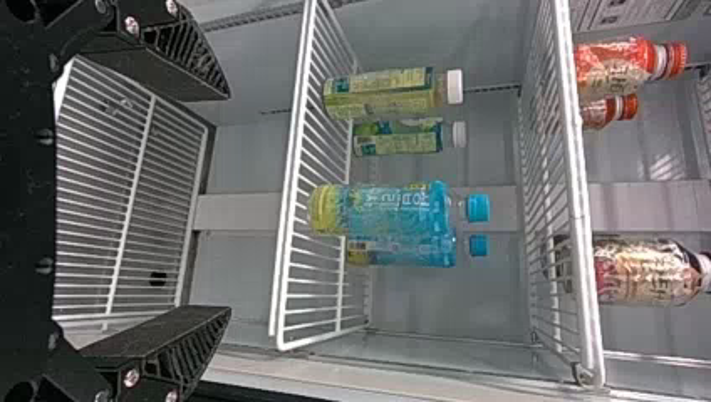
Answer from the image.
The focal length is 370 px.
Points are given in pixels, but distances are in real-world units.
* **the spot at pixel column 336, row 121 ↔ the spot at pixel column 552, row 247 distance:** 0.35 m
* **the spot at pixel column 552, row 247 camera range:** 0.46 m
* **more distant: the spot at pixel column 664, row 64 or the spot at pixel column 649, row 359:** the spot at pixel column 649, row 359
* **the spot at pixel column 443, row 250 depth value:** 0.50 m
